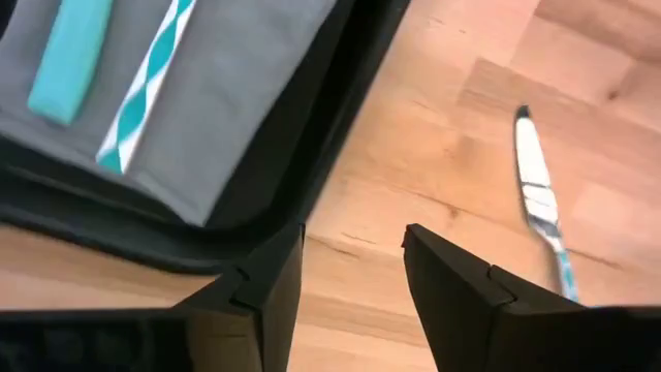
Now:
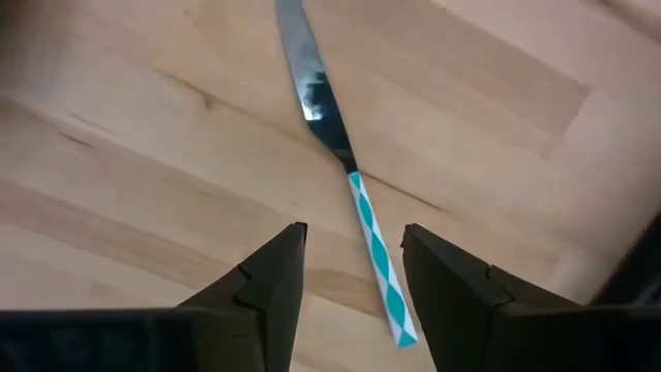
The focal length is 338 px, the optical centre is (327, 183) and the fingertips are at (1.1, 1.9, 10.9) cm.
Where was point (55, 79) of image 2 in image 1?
[333, 209]
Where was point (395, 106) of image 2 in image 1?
[596, 196]
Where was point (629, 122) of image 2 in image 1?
out of view
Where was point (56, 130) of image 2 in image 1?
[329, 247]
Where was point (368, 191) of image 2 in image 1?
[571, 263]
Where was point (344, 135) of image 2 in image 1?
[555, 222]
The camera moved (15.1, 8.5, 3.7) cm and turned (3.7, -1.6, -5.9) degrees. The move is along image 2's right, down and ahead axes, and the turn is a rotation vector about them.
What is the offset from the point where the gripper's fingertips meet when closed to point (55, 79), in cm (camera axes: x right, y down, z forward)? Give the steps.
In image 1: (333, 209)
Lens distortion: small
Corrected for the turn = (333, 209) rotated by (-3.7, 1.6, 5.9) degrees = (339, 232)
Parallax in x = 339 - 55 = 284 px
Pixels from centre = 339 - 327 = 12 px
Depth = (focal length * move right - pixels from centre * move ahead) / parallax = (338 * 15.1 - 12 * 3.7) / 284 = (5103.8 - 44.4) / 284 = 5059.4 / 284 = 17.8 cm
Right of the camera ~ -14.6 cm
Down from the camera ~ -5.6 cm
From the fingertips = (right, down, depth) - fingertips = (-14.6, -5.6, 17.8) - (1.1, 1.9, 10.9) = (-15.7, -7.5, 6.9) cm
Is that point where the fingertips would close? no
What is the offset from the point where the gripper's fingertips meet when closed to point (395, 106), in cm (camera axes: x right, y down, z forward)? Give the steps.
In image 1: (596, 196)
Lens distortion: small
Corrected for the turn = (596, 196) rotated by (-3.7, 1.6, 5.9) degrees = (610, 247)
Parallax in x = 610 - 395 = 215 px
Pixels from centre = 610 - 327 = 283 px
Depth = (focal length * move right - pixels from centre * move ahead) / parallax = (338 * 15.1 - 283 * 3.7) / 215 = (5103.8 - 1047.1) / 215 = 4056.7 / 215 = 18.9 cm
Right of the camera = (x - centre x) * depth / focal length = (395 - 327) * 18.9 / 338 = 3.8 cm
Down from the camera = (y - centre y) * depth / focal length = (106 - 183) * 18.9 / 338 = -4.3 cm
From the fingertips = (right, down, depth) - fingertips = (3.8, -4.3, 18.9) - (1.1, 1.9, 10.9) = (2.7, -6.2, 8.0) cm
Is that point where the fingertips would close? no
